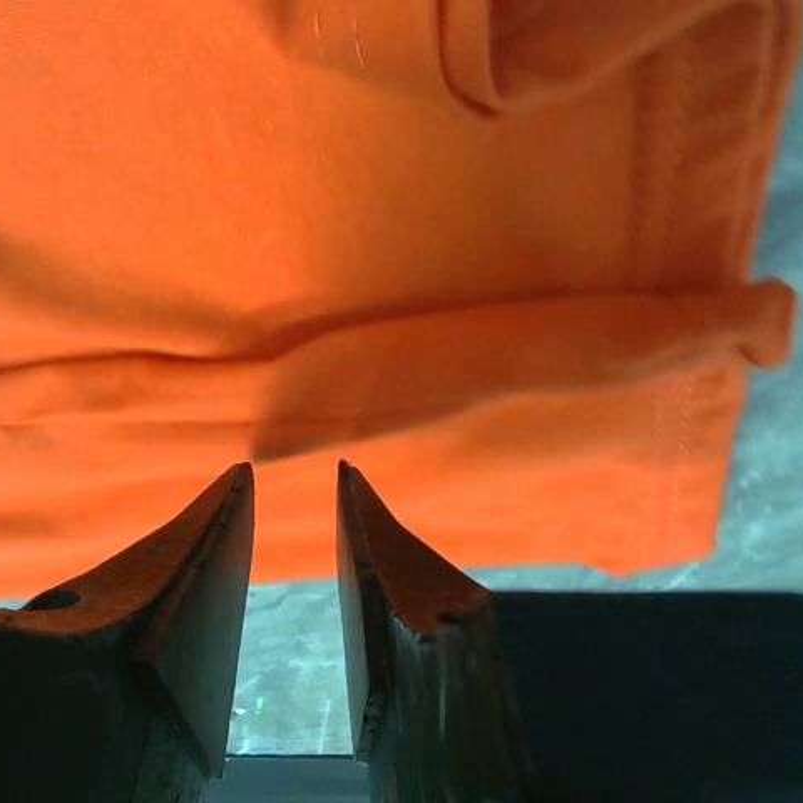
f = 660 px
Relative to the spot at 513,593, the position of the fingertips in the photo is higher.
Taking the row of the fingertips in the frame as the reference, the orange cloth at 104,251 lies above it.
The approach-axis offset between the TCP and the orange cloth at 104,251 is 0.032 m.
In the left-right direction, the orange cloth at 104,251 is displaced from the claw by 0.040 m left.
